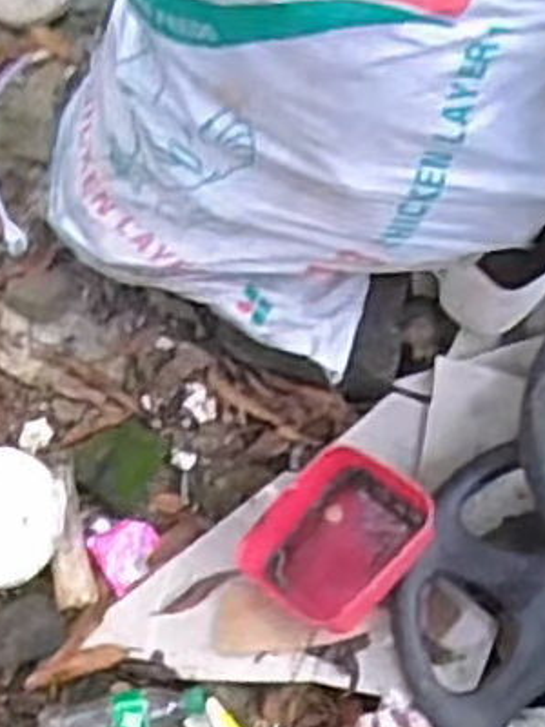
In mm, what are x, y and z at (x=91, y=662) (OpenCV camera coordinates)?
(-216, 357, 1311)

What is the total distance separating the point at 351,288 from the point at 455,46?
18.09 inches

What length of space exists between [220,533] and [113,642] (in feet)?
0.615

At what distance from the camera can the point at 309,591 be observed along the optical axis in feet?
4.321

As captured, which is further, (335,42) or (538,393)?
(538,393)

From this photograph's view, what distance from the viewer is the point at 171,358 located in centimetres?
148.1

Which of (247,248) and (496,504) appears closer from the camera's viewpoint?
(247,248)

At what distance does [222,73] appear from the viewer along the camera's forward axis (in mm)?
1049

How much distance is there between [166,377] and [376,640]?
0.437 metres

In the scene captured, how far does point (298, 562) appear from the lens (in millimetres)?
1329

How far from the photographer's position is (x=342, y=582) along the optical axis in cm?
131.3

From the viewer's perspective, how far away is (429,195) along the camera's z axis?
1099 millimetres

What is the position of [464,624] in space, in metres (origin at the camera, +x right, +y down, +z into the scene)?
(0.225, 0.306, 1.320)

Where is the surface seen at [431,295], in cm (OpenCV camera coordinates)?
(20.2, -8.5, 148.9)

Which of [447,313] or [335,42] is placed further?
[447,313]

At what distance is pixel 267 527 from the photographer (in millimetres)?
1338

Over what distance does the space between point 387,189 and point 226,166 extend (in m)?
0.167

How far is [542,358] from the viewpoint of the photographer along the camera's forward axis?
1370 mm

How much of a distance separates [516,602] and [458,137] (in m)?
0.527

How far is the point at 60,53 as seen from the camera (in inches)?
62.33

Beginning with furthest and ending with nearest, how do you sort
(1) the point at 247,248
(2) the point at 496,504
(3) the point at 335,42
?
1. (2) the point at 496,504
2. (1) the point at 247,248
3. (3) the point at 335,42

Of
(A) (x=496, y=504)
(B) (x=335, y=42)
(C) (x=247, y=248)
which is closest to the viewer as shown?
(B) (x=335, y=42)

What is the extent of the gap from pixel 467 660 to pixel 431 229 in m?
0.503
